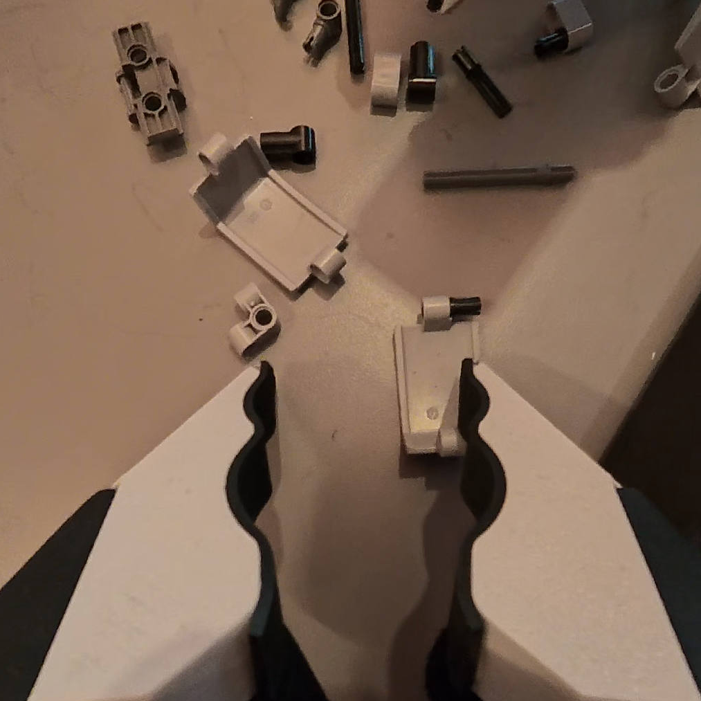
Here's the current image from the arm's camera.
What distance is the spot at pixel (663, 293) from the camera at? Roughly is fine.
16 centimetres
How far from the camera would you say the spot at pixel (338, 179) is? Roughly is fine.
18 centimetres
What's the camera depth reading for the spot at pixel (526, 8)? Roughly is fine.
19 centimetres
